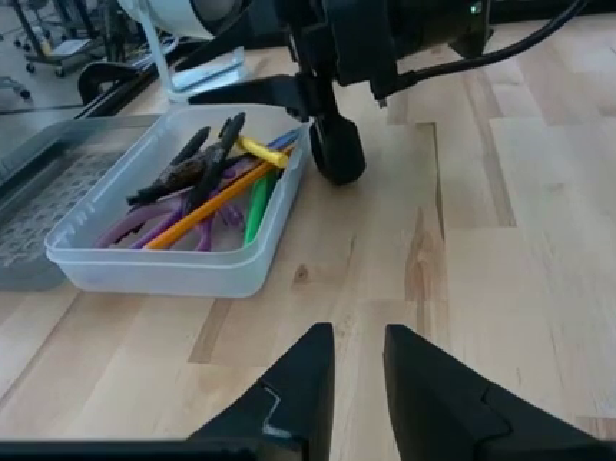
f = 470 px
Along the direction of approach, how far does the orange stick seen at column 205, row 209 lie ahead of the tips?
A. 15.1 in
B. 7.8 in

B

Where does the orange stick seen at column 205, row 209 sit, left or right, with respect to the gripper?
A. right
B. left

B

